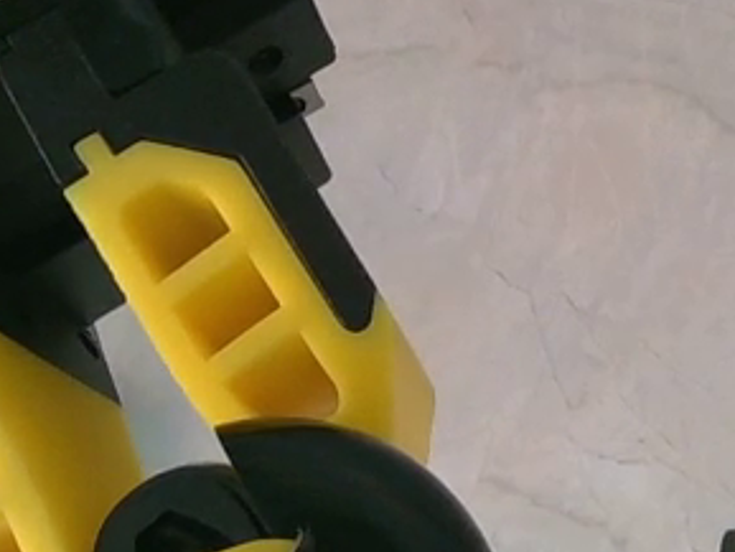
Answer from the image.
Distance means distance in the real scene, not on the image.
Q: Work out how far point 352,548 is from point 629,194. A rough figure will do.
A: 37 cm
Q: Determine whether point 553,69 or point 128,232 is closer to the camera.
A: Point 128,232
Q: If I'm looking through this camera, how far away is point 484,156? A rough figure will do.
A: 51 cm
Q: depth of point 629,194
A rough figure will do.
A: 45 cm
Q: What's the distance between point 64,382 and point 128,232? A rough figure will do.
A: 4 cm
